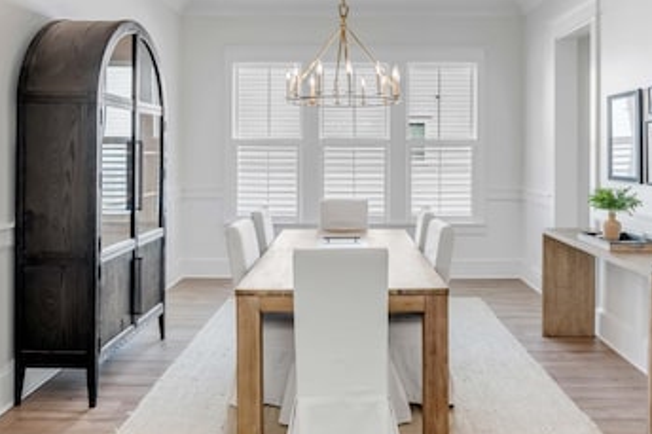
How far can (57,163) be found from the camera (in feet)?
11.8

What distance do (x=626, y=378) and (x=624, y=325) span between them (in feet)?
1.64

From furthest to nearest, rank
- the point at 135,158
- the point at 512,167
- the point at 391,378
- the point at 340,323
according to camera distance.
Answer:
1. the point at 512,167
2. the point at 135,158
3. the point at 391,378
4. the point at 340,323

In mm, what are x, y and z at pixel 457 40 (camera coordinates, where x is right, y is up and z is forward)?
(1310, 1754, 6861)

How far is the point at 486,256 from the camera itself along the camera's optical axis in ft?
23.2

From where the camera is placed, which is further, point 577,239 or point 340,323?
point 577,239

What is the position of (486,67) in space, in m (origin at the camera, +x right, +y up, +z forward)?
(1.59, 1.49, 6.89)

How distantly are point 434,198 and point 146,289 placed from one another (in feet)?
11.2

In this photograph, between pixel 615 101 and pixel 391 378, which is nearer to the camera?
pixel 391 378

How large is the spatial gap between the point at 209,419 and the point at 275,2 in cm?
439

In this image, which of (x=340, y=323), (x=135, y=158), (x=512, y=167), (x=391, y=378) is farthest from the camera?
(x=512, y=167)

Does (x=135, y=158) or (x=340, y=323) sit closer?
(x=340, y=323)

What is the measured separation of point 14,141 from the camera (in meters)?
3.60

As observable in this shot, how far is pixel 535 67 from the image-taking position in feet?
21.1

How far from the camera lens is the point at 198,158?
276 inches

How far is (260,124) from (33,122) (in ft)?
11.6

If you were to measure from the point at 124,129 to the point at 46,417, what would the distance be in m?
1.54

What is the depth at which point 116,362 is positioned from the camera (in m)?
4.43

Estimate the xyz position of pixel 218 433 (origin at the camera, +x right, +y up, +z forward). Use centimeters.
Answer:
(-48, -97, 335)

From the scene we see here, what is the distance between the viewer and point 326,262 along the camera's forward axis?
2857mm

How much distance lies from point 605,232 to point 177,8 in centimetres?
445

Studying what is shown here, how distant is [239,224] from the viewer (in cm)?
389

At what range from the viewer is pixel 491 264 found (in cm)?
708
